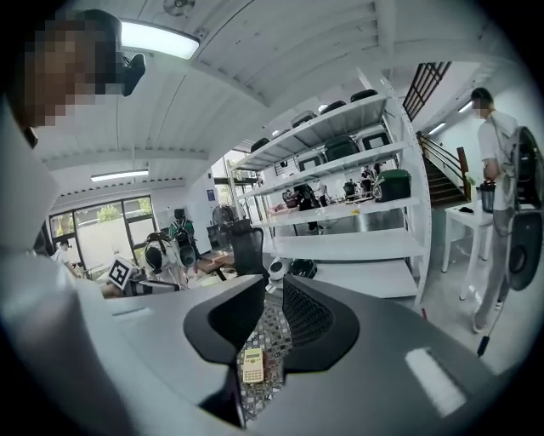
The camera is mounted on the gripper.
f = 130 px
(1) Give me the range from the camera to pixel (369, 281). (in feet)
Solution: 3.5
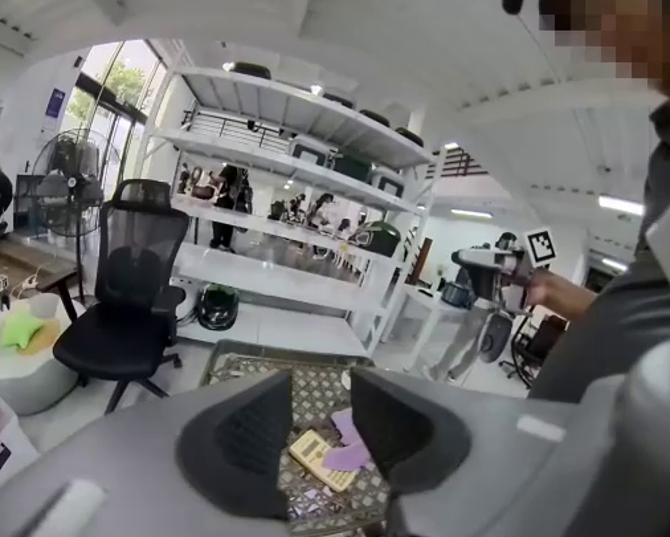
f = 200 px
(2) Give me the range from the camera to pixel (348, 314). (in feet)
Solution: 7.1
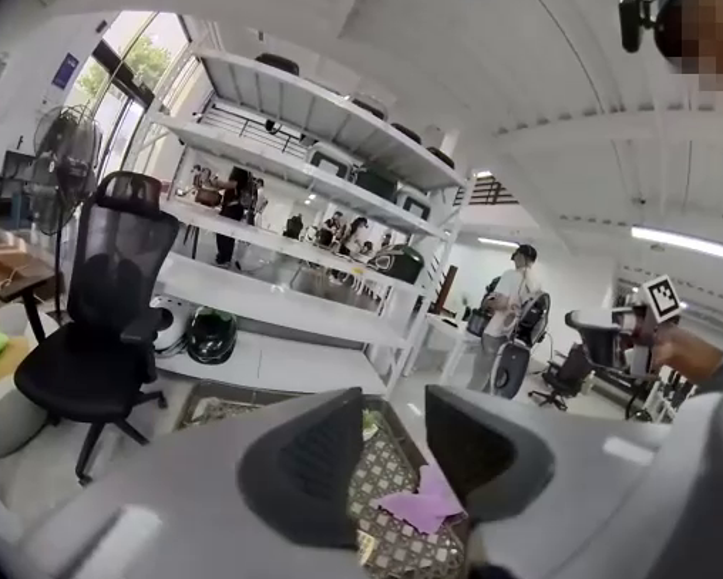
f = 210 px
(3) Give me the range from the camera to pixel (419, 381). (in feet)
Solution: 7.1
